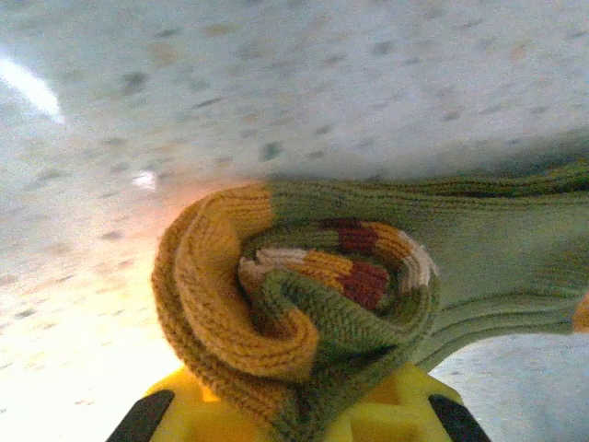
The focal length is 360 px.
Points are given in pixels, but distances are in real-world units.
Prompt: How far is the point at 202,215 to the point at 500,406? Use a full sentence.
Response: Measured in 3D, the distance from the point at 202,215 to the point at 500,406 is 28.8 cm.

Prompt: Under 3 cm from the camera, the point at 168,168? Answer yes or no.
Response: No

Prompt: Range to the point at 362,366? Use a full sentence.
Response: The camera sees the point at 362,366 at a depth of 7.1 cm.

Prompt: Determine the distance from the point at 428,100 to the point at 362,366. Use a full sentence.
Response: The distance of the point at 428,100 from the point at 362,366 is about 5.6 cm.

